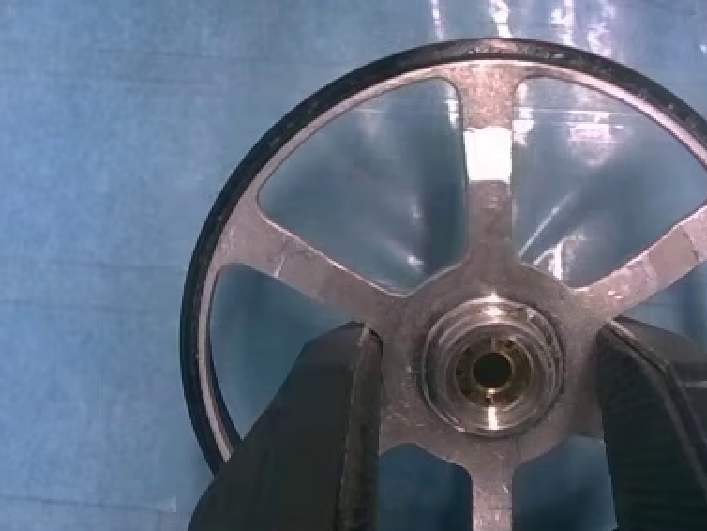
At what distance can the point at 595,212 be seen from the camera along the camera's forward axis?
0.12 metres

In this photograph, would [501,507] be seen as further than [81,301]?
No

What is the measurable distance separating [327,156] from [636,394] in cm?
6.5

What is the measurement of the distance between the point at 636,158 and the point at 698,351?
0.05m

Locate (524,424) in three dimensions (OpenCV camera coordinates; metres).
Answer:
(0.022, 0.021, 0.096)

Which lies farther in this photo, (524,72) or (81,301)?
(81,301)

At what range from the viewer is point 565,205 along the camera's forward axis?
123 millimetres

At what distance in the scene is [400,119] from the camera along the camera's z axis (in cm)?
12.4

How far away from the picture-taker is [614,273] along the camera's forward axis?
0.328 feet

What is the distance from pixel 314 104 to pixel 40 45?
0.05 metres

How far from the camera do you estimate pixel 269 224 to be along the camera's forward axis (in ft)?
0.36

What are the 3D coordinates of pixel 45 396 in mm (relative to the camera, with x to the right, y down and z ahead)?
(-52, 22, 127)

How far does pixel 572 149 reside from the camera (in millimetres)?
123

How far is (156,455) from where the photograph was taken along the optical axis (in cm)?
12.5

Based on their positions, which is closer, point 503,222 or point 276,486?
point 276,486

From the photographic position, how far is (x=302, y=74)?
5.00 inches

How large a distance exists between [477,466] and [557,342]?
0.02 metres

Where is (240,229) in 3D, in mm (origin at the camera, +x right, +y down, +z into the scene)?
(-16, -5, 110)

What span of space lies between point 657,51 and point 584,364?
0.06 meters

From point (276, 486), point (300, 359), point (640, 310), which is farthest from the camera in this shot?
point (640, 310)

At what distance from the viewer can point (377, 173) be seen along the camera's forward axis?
4.82 inches

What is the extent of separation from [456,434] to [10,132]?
3.62 inches

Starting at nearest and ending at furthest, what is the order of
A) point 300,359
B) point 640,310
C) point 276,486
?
point 276,486 < point 300,359 < point 640,310
